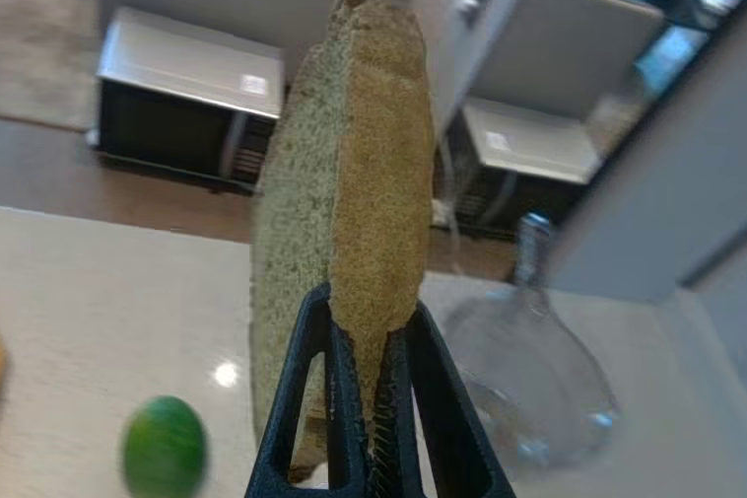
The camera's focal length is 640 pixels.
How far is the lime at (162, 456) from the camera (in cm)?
45.0
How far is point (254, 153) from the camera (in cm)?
177.1
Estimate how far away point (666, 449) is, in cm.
61.6
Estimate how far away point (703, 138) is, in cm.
69.2
